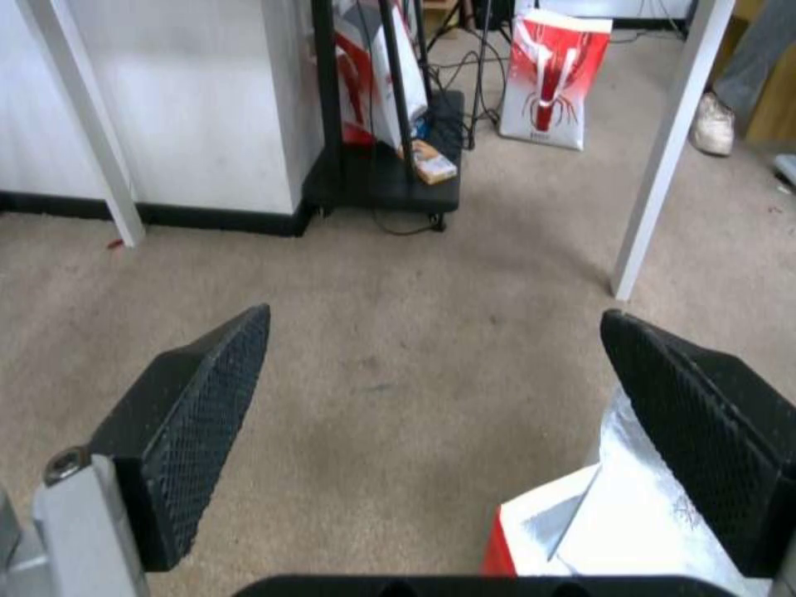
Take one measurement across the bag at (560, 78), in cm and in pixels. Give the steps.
Physical size ≈ 25.8 cm
Opposite edges: (509, 70), (590, 84)
Size in pixels = √((590 − 509)² + (84 − 70)²) = 82 px
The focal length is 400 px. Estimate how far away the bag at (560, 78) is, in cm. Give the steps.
Depth = focal length × physical size / size in pixels = 400 × 25.8 / 82 = 125.9 cm
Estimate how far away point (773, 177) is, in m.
1.274
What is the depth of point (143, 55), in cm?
89.6
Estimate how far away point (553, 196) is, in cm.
120.5
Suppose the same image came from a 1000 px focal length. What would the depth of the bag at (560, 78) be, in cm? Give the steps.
Depth = focal length × physical size / size in pixels = 1000 × 25.8 / 82 = 314.6 cm
